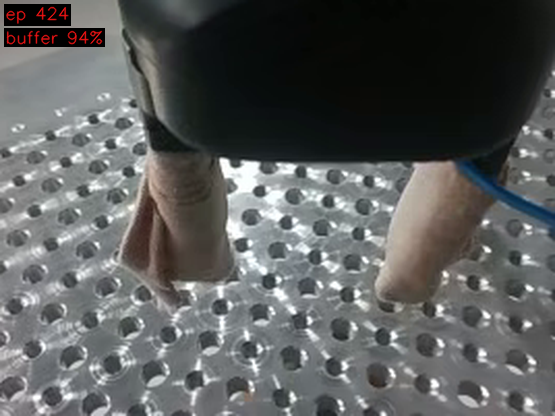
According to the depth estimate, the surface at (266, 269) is 23 centimeters from the camera.
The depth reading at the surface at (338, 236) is 24 centimeters.
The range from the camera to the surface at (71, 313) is 22 centimeters.
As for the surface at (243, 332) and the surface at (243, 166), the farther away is the surface at (243, 166).
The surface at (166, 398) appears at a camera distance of 20 centimeters.
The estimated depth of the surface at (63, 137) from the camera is 28 centimeters.
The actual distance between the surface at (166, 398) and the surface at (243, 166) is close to 10 centimeters.
